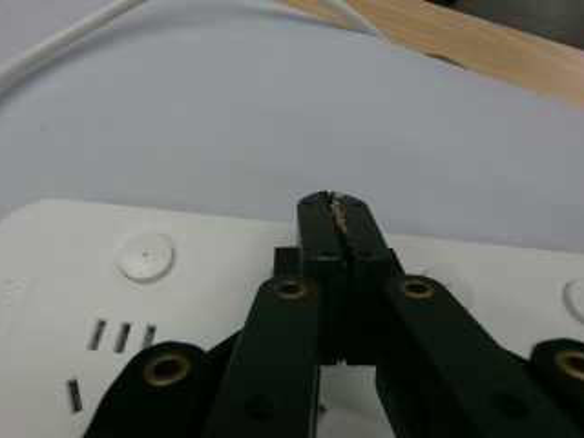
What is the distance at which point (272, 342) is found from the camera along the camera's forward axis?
0.060 metres

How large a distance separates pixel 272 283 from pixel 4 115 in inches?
6.91

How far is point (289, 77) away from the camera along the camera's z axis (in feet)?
0.679

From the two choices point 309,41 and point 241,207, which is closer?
point 241,207

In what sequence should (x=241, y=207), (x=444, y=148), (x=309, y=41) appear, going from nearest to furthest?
(x=241, y=207), (x=444, y=148), (x=309, y=41)

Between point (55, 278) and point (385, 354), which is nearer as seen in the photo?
point (385, 354)

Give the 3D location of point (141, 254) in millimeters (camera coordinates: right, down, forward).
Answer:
(-42, 10, 110)

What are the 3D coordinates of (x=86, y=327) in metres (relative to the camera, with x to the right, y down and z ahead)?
(-0.052, 0.028, 0.101)

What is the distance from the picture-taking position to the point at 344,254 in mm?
84

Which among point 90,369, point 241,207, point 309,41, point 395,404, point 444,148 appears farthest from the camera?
point 309,41

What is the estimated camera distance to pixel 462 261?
4.57 inches

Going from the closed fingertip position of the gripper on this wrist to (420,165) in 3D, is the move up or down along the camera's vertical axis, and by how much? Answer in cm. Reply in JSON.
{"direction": "up", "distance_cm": 3.1}

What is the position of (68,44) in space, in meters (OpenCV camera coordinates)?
(-0.111, -0.087, 0.197)

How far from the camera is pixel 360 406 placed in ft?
0.293

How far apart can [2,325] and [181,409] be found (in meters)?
0.077

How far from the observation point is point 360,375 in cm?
8.2

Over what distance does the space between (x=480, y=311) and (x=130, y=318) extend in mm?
94

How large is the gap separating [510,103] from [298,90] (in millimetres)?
111

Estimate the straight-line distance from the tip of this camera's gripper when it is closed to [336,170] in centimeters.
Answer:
7.0

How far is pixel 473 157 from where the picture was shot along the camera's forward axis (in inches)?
7.26

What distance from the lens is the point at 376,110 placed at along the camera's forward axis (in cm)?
19.8

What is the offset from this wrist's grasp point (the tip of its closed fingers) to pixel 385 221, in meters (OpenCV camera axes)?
(0.029, -0.005, 0.050)

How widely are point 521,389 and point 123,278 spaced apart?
0.095 metres

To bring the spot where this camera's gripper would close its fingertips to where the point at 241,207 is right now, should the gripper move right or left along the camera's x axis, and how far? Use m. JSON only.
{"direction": "left", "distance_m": 0.030}

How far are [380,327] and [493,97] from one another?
0.591ft

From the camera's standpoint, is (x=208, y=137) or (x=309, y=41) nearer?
(x=208, y=137)

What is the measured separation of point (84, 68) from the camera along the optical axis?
201 mm
